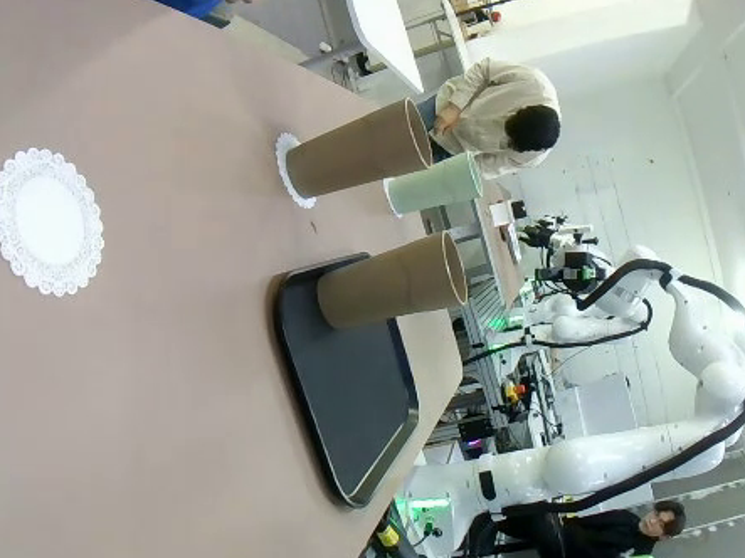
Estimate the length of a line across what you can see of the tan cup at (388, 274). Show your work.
Real size ≈ 7.0 cm
Edges: (384, 252), (397, 315)
Size in pixels = √((397 − 384)² + (315 − 252)²) = 64 px
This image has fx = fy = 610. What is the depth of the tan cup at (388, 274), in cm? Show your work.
Distance = focal length × real size ÷ size in pixels = 610 × 7.0 ÷ 64 = 66.7 cm
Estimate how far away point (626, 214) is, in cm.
556.1
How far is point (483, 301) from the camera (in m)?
2.88
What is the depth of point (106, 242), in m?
0.36
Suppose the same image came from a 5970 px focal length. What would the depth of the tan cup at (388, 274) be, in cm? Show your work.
Distance = focal length × real size ÷ size in pixels = 5970 × 7.0 ÷ 64 = 653.0 cm
